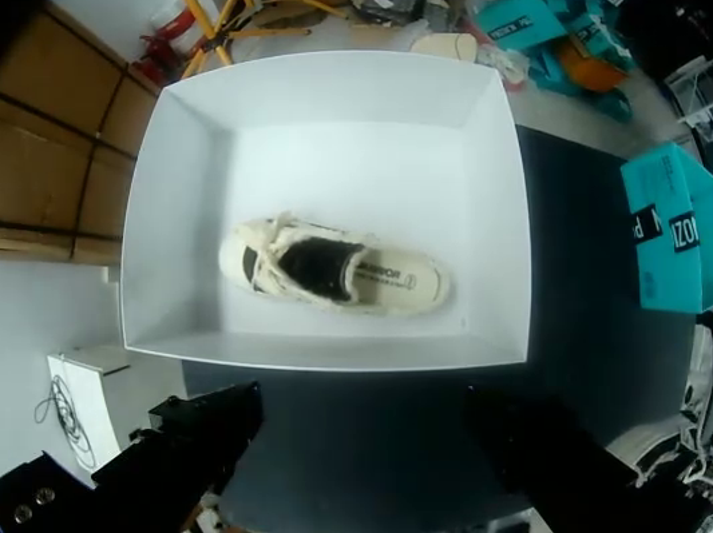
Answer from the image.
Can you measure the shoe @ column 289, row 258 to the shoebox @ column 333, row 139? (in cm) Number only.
18.6
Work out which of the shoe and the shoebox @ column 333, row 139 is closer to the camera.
shoe
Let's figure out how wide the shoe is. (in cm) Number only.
7.4
